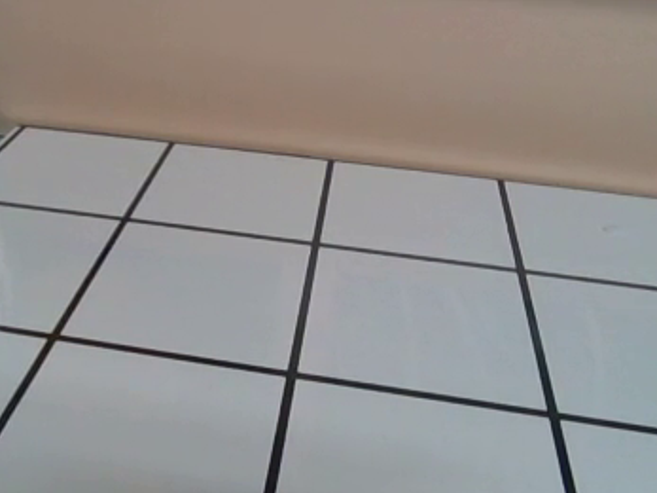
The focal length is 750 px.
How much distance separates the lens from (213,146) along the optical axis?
0.47 m

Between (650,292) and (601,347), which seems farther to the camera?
(650,292)

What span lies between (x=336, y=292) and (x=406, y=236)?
68mm

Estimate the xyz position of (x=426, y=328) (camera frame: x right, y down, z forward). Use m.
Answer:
(0.042, 0.036, 0.333)

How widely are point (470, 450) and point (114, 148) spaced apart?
290mm

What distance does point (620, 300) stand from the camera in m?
0.37

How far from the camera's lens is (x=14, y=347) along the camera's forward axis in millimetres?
291

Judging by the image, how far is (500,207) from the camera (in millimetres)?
438

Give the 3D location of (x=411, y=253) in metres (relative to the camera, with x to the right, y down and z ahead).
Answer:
(0.041, 0.004, 0.386)

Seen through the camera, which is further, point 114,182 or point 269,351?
point 114,182

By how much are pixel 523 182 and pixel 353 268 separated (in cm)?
18.0

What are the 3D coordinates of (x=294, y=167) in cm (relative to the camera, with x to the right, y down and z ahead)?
(-2.1, -4.7, 45.4)

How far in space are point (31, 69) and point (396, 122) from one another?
247 mm

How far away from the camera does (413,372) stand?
307 millimetres

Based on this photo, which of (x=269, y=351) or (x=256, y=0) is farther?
(x=256, y=0)

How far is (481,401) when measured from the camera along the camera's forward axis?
0.976 feet

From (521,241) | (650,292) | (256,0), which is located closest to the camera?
(650,292)

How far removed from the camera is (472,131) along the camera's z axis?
494 mm

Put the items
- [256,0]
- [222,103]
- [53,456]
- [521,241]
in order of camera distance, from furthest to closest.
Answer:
1. [222,103]
2. [256,0]
3. [521,241]
4. [53,456]

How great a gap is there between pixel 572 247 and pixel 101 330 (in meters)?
0.24

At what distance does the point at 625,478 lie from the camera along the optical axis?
27.2cm

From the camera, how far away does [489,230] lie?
413 mm

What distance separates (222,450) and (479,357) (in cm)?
12.0
